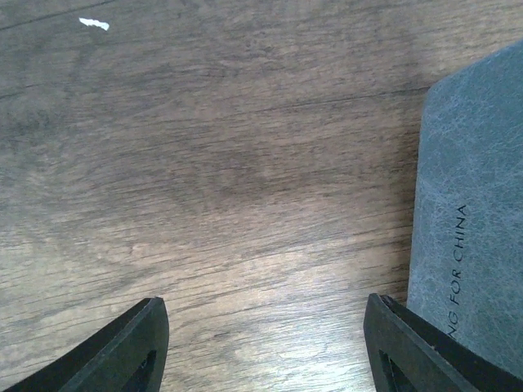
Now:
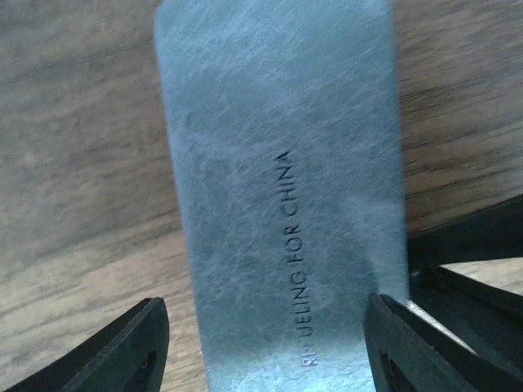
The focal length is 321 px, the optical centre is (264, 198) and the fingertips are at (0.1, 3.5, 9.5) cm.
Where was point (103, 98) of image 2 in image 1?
[337, 133]
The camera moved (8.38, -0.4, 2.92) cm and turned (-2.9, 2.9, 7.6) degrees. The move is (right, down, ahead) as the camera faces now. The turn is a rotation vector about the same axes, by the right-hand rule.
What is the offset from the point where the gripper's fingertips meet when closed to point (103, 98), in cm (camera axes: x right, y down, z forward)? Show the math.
In image 1: (337, 133)
Lens distortion: small
Without the rotation = (337, 133) rotated by (2.9, -2.9, -7.6) degrees = (311, 109)
Shift in x = 311 - 103 = 208 px
Pixels from centre = 311 - 264 = 47 px
Depth = (focal length · move right - pixels from centre · move ahead) / shift = (321 · 8.38 - 47 · 2.92) / 208 = (2689.98 - 137.24) / 208 = 2552.74 / 208 = 12.3 cm
Right of the camera = (x - centre x) · depth / focal length = (103 - 264) · 12.3 / 321 = -6.2 cm
Down from the camera = (y - centre y) · depth / focal length = (98 - 198) · 12.3 / 321 = -3.8 cm
From the fingertips = (right, down, depth) - fingertips = (-6.2, -3.8, 12.3) - (0.1, 3.5, 9.5) = (-6.3, -7.3, 2.8) cm
Is that point where the fingertips would close? no
